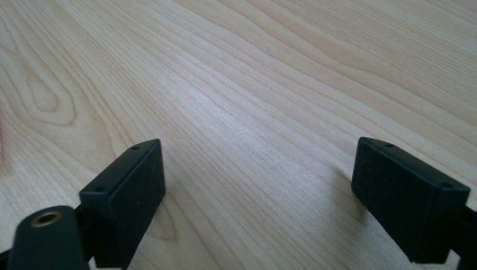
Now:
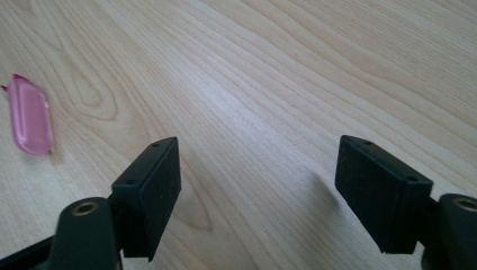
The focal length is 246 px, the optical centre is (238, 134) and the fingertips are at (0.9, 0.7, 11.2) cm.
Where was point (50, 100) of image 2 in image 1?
[1, 106]
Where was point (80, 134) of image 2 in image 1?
[33, 142]
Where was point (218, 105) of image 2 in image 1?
[186, 104]
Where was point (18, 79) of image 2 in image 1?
out of view
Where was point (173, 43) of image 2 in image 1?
[139, 42]
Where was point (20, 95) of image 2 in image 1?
out of view
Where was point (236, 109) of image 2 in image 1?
[206, 108]
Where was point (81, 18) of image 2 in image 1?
[40, 19]
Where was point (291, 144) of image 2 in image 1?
[264, 141]
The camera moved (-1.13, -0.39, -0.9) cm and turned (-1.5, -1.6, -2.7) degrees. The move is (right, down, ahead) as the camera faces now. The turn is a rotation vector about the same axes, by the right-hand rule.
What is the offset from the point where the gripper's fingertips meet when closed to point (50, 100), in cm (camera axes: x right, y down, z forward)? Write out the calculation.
Match in image 1: (1, 106)
Lens distortion: small
Corrected for the turn = (1, 106) rotated by (1.5, 1.6, 2.7) degrees = (15, 90)
Disparity in x = 15 - 50 = -35 px
Pixels from centre = 15 - 238 = -223 px
Depth = (focal length × move right - pixels from centre × move ahead) / disparity = (246 × (-1.13) - (-223) × (-0.9)) / (-35) = (-277.98 - 200.7) / (-35) = -478.68 / (-35) = 13.7 cm
Right of the camera = (x - centre x) × depth / focal length = (50 - 238) × 13.7 / 246 = -10.5 cm
Down from the camera = (y - centre y) × depth / focal length = (100 - 134) × 13.7 / 246 = -1.9 cm
Offset = (right, down, depth) - fingertips = (-10.5, -1.9, 13.7) - (0.9, 0.7, 11.2) = (-11.4, -2.6, 2.5) cm
Between the fingers? no
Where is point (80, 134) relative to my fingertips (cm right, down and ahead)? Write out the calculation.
Match in image 1: (33, 142)
Lens distortion: small
Corrected for the turn = (33, 142) rotated by (1.5, 1.6, 2.7) degrees = (44, 126)
Disparity in x = 44 - 80 = -36 px
Pixels from centre = 44 - 238 = -194 px
Depth = (focal length × move right - pixels from centre × move ahead) / disparity = (246 × (-1.13) - (-194) × (-0.9)) / (-36) = (-277.98 - 174.6) / (-36) = -452.58 / (-36) = 12.6 cm
Right of the camera = (x - centre x) × depth / focal length = (80 - 238) × 12.6 / 246 = -8.1 cm
Down from the camera = (y - centre y) × depth / focal length = (134 - 134) × 12.6 / 246 = 0.0 cm
Offset = (right, down, depth) - fingertips = (-8.1, 0.0, 12.6) - (0.9, 0.7, 11.2) = (-9.0, -0.7, 1.4) cm
Between the fingers? no
